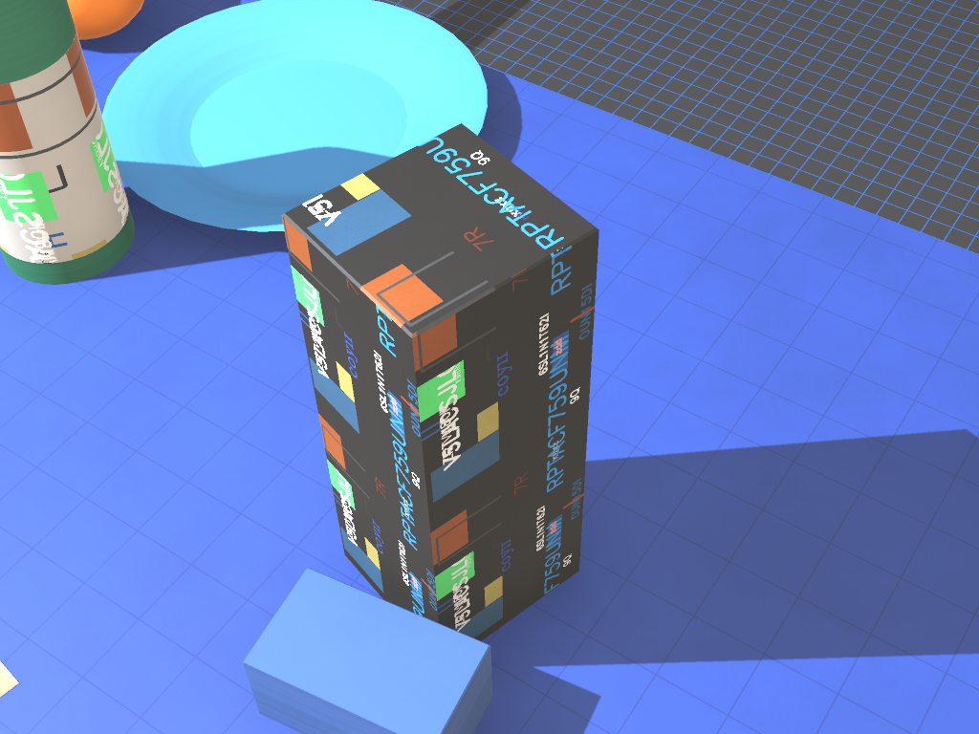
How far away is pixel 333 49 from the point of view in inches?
30.69

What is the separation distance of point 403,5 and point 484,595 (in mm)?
1548

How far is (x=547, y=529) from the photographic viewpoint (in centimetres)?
49.5

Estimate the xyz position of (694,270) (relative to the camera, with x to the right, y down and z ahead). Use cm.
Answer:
(10.4, -4.9, 65.6)

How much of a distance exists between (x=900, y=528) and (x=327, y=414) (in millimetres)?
253

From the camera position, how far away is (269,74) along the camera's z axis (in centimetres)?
76.9

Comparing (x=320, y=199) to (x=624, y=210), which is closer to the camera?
(x=320, y=199)

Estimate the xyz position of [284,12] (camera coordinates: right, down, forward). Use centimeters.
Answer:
(-12.5, -21.7, 79.0)

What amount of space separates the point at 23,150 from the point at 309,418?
18.0 centimetres

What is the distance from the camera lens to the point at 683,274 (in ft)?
2.147

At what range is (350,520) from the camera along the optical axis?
512 mm

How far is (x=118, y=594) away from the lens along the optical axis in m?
0.535

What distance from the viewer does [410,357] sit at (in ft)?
1.229

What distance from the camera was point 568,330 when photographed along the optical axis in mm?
418

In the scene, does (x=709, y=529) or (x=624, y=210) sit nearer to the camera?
(x=709, y=529)

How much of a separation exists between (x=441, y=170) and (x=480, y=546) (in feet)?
0.457

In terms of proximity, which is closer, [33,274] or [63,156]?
[63,156]
